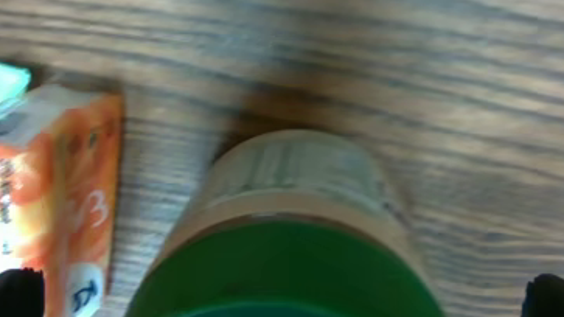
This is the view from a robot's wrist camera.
The surface at (x=163, y=210) vs the surface at (x=235, y=20): is the first one nearer the camera? Return JSON.
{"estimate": false}

Depth to the surface at (x=128, y=58), please. Give it in inches. Return JSON.
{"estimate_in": 5.8}

Checking: how far is the surface at (x=501, y=278) from the surface at (x=235, y=20) in inches? Return JSON.
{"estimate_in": 4.5}

Camera distance of the surface at (x=285, y=121) in inches? Return JSON.
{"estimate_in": 5.9}

Less than 10 inches from the camera: is that where the surface at (x=501, y=278) is? Return JSON.
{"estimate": true}

Along the viewing direction, how far away is the surface at (x=86, y=148) in inches? Return JSON.
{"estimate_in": 5.3}

please estimate depth for the surface at (x=165, y=45)
Give it in inches. Return JSON.
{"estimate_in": 5.7}

